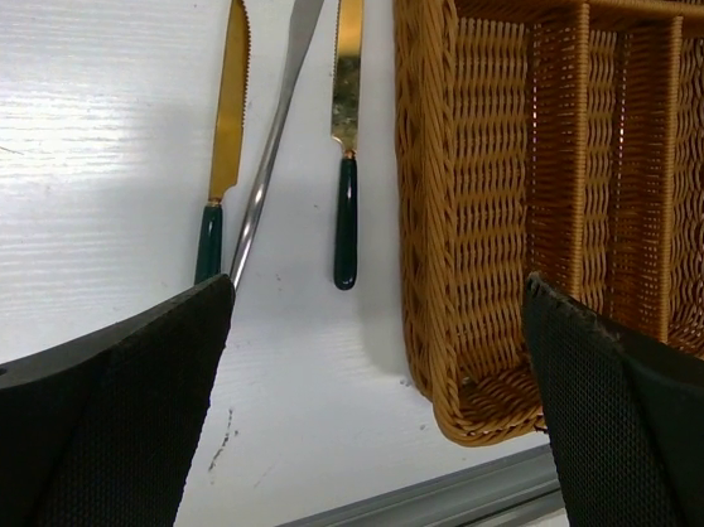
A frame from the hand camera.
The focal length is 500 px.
Operator: Tell me if the gold serrated knife located at [351, 4] is further right than the fingers.
(A) No (B) Yes
Robot: A
Operator: How far past the fingertips, in the pointing direction, is the gold serrated knife located at [351, 4]?
(A) 12.0 cm (B) 33.8 cm (C) 20.1 cm
Robot: C
